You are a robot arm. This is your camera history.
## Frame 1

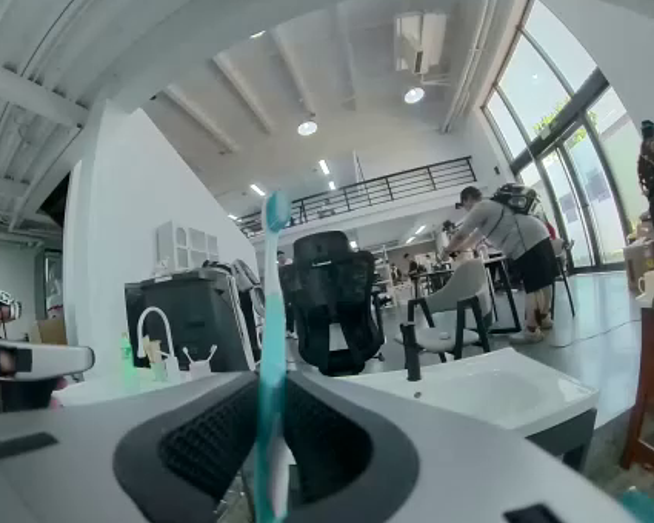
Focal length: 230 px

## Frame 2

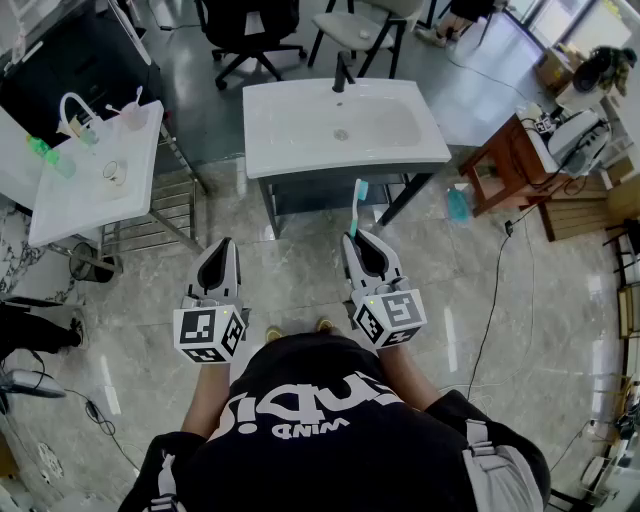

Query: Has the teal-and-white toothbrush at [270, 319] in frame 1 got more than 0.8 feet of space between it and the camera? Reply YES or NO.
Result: NO
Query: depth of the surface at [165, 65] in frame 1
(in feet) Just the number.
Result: 3.2
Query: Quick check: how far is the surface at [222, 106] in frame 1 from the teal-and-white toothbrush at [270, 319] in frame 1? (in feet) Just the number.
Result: 20.8
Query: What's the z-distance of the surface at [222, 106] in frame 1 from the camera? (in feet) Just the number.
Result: 15.1
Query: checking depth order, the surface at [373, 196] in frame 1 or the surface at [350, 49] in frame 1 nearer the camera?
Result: surface at [350, 49] in frame 1
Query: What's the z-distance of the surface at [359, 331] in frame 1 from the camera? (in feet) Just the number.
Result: 4.3
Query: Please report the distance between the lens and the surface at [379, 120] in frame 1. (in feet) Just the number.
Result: 18.7
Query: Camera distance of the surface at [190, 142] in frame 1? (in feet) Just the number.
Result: 16.5
